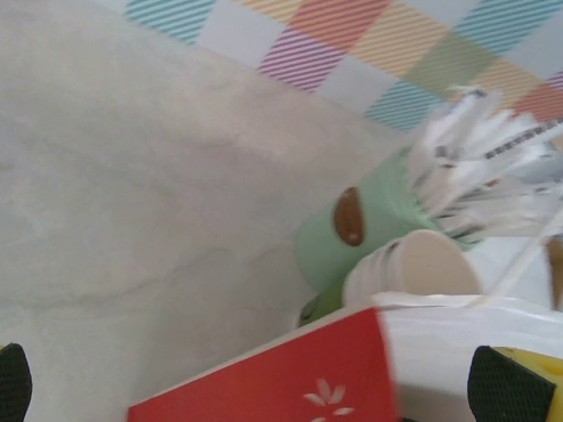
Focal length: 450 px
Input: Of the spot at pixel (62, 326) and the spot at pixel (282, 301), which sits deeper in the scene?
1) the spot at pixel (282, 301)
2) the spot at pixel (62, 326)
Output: 1
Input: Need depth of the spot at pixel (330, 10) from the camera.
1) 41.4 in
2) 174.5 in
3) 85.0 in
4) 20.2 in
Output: 4
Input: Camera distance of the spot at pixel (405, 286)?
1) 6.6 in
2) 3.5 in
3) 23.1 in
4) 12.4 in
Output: 4
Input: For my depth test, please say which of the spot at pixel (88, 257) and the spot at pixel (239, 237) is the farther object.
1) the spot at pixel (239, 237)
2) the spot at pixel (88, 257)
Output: 1
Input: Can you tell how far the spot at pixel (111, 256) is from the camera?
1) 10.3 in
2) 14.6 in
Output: 2
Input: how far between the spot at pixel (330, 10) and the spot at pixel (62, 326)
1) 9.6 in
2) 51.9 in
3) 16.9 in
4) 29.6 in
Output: 3
